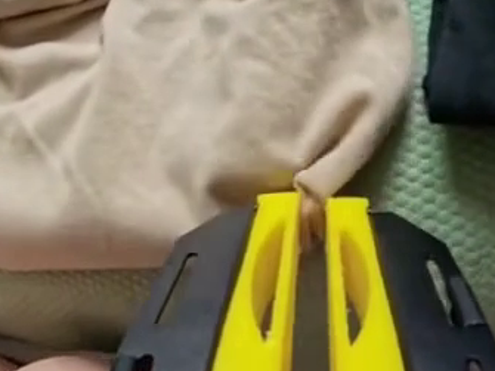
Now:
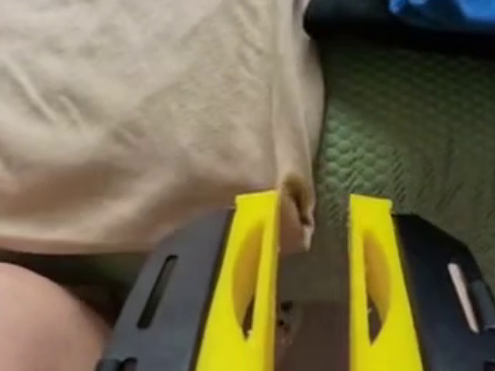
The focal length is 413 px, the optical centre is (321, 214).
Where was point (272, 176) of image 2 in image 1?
hidden
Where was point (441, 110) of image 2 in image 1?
out of view
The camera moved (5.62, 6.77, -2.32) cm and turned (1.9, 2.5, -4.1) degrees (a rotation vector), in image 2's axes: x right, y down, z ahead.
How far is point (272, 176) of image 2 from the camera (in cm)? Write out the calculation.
Same point in image 1: hidden, so can't triangulate
Depth ~ 23.4 cm
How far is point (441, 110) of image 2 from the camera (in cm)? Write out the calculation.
Same point in image 1: out of view, so can't triangulate
Depth ~ 23.5 cm
